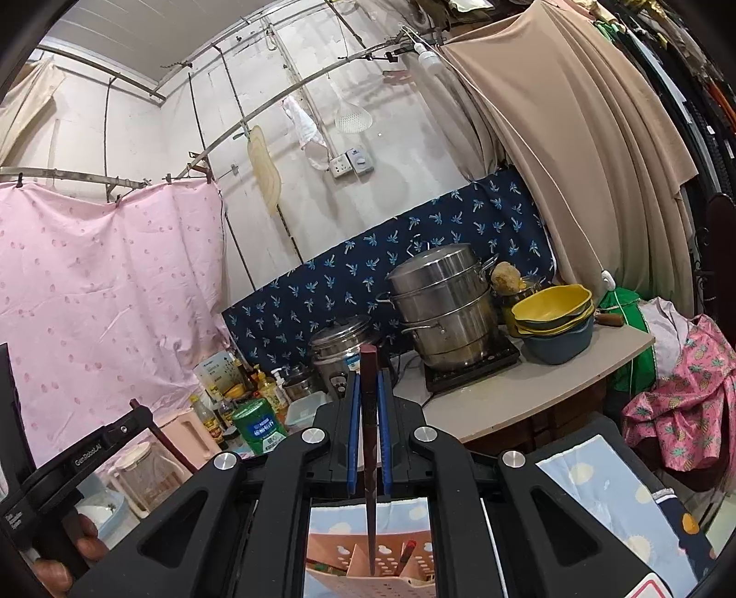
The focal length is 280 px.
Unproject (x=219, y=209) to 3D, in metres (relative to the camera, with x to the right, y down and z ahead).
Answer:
(-0.749, -0.494, 1.217)

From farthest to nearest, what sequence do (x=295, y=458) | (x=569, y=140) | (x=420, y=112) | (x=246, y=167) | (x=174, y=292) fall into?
(x=246, y=167) > (x=420, y=112) > (x=174, y=292) > (x=569, y=140) > (x=295, y=458)

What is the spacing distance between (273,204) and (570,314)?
102.1 centimetres

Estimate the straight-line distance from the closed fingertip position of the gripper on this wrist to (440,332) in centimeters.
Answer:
63.6

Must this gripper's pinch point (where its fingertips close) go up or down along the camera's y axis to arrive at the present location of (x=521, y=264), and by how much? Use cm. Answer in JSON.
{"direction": "up", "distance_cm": 20.1}

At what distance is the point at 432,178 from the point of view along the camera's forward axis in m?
1.116

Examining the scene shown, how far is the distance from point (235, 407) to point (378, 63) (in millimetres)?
1691

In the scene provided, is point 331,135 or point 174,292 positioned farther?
point 331,135

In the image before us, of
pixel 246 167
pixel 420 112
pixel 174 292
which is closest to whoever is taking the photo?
pixel 174 292

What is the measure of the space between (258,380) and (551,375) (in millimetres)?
1098

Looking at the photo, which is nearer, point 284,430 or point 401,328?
point 284,430

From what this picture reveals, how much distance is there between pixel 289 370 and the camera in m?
1.309

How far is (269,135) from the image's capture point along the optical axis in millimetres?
1154

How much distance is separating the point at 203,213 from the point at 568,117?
5.332 ft

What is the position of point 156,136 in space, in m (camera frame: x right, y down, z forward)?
(-1.353, -1.092, 1.167)

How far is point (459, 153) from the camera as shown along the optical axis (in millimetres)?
1032

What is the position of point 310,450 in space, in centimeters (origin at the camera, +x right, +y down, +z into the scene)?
(-1.6, 3.8, 6.9)

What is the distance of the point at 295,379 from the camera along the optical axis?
1.119 metres

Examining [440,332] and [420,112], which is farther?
[420,112]

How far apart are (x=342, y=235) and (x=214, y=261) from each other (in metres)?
0.620

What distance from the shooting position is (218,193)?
1.196 meters

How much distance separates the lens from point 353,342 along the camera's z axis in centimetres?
89.8

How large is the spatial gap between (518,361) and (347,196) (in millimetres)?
939

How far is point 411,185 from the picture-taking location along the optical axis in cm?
113.2

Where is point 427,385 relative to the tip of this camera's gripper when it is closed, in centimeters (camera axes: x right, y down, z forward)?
(16.0, 17.7, 64.0)

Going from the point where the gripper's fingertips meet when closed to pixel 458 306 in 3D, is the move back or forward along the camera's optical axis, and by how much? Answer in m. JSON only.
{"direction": "forward", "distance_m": 0.587}

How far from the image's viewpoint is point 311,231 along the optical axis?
1.222 meters
